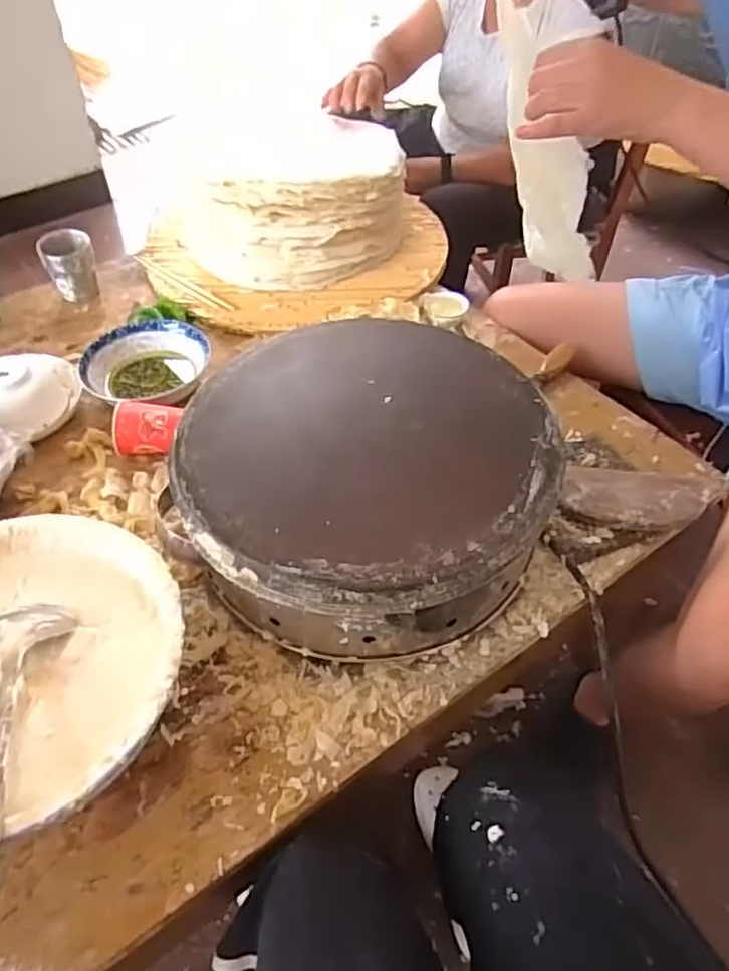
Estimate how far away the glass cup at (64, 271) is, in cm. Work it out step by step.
Opposite edges: (69, 228), (69, 303)
True size ≈ 12.2 cm
Apparent size = 303 - 228 = 75 px
Focal length ≈ 680 px
Distance from the camera = focal length × true size / apparent size = 680 × 12.2 / 75 = 110.6 cm
